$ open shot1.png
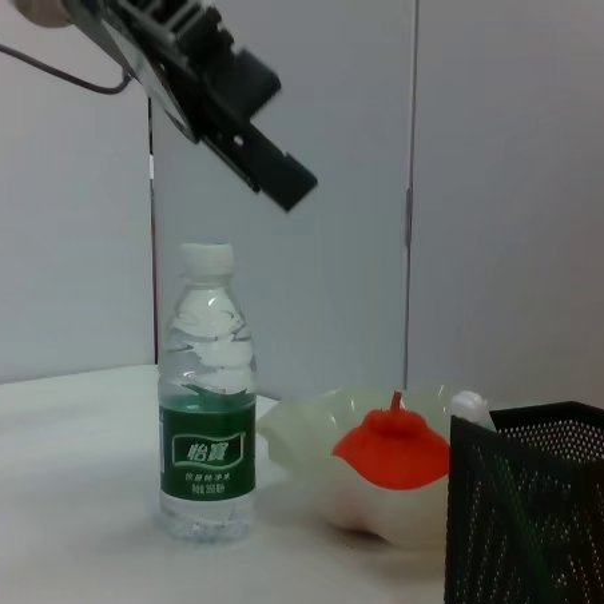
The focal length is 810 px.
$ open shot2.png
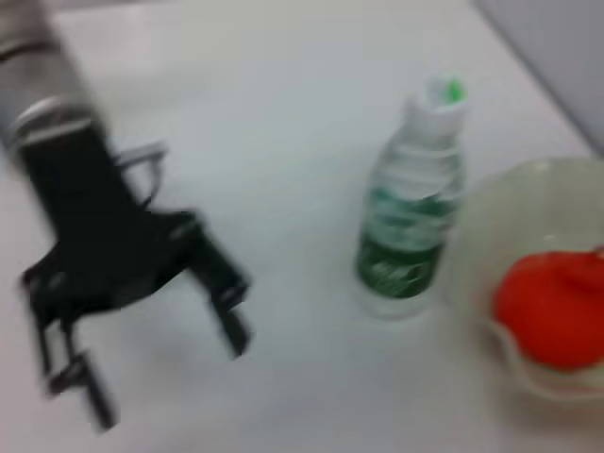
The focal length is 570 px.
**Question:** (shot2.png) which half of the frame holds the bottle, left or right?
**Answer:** right

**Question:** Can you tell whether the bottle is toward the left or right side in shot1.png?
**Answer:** left

